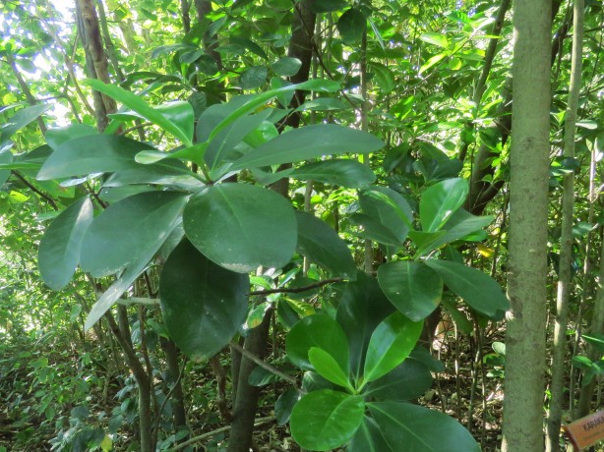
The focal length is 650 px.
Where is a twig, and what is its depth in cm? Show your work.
Position in the image: (297, 289)
Edge pixels: (249, 295), (344, 281)
Size in the image = sqrt((344 - 249)^2 + (295 - 281)^2) = 96 px
True size ≈ 16.7 cm
Depth = focal length * true size / size in the image = 650 * 16.7 / 96 = 113.1 cm
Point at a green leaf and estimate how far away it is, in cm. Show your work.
Position in the image: (307, 146)
Edge pixels: (213, 175), (379, 139)
Size in the image = sqrt((379 - 213)^2 + (175 - 139)^2) = 170 px
True size ≈ 22.8 cm
Depth = focal length * true size / size in the image = 650 * 22.8 / 170 = 87.2 cm
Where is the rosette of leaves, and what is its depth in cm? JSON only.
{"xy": [181, 201], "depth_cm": 87.6}
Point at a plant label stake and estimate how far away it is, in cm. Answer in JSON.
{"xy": [587, 441], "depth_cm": 190.2}
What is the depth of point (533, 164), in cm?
161.3
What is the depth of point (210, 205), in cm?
85.1
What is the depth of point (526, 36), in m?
1.625
